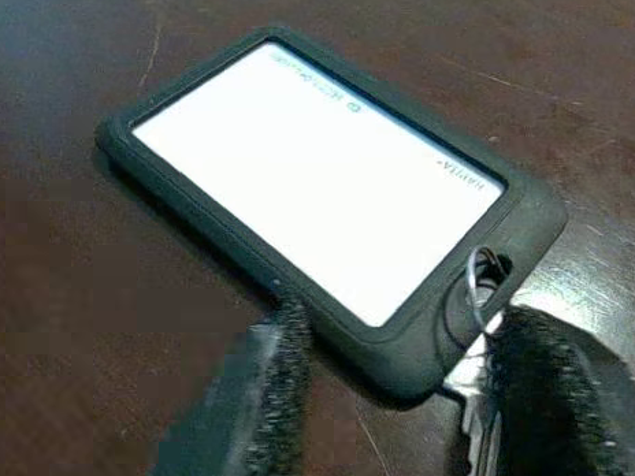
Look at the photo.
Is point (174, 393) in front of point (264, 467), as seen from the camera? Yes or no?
No

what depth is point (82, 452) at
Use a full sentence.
The distance from the camera to point (82, 452) comes out to 11.2 centimeters.

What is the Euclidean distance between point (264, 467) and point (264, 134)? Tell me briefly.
The distance of point (264, 467) from point (264, 134) is about 9.2 centimeters.

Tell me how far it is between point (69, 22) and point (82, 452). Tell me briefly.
The estimated distance from point (82, 452) to point (69, 22) is 13.5 centimeters.

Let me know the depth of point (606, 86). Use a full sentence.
From the viewpoint of this photo, point (606, 86) is 16.9 centimeters away.

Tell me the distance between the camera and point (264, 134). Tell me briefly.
The camera sees point (264, 134) at a depth of 14.4 centimeters.

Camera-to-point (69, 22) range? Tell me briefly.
Point (69, 22) is at a depth of 18.4 centimeters.

